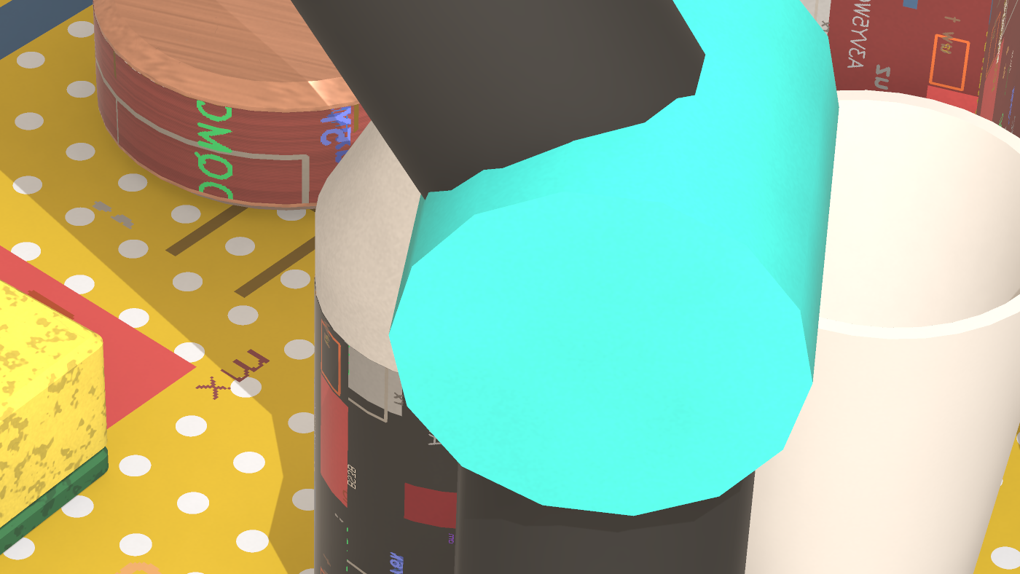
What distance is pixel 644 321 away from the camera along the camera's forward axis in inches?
21.18

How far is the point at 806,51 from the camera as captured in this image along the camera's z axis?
573mm

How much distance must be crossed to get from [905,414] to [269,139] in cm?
20.0

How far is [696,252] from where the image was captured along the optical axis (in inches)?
20.83

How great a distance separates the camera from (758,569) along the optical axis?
713mm

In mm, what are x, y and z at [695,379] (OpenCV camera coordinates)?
(26, 13, 544)

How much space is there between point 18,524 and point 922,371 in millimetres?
193

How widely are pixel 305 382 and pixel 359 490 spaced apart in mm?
108

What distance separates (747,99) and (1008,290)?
17.3cm

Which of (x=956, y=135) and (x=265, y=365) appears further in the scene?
(x=265, y=365)

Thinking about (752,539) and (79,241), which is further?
(79,241)

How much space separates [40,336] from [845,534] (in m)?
0.166

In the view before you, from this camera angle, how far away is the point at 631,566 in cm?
58.3

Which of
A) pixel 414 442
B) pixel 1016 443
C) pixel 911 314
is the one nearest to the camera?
pixel 414 442

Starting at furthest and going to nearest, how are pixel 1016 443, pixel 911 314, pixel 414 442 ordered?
pixel 1016 443
pixel 911 314
pixel 414 442

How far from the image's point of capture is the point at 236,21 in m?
0.835

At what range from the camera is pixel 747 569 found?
71.5 cm

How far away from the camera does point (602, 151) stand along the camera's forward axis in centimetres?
53.2

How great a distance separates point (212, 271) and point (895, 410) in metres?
0.203

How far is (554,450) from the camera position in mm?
556

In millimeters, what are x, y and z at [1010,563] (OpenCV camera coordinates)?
(99, 55, 764)

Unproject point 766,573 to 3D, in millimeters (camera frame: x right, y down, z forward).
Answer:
(48, 53, 712)
